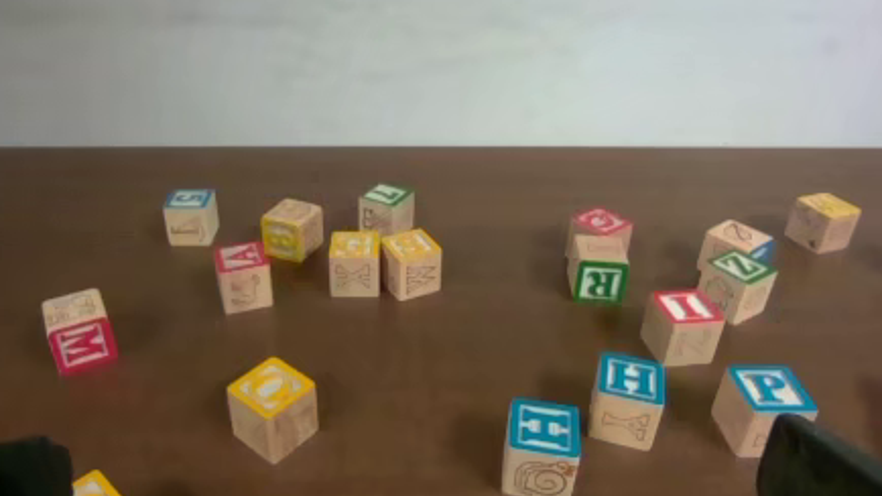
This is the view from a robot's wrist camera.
Is the block located at (269, 395) found to the left or right of the cube located at (541, 450) in this wrist-cam image?
=> left
Does moving the gripper forward 80mm result in the fingertips passing the cube located at (541, 450)? Return a boolean.
=> false
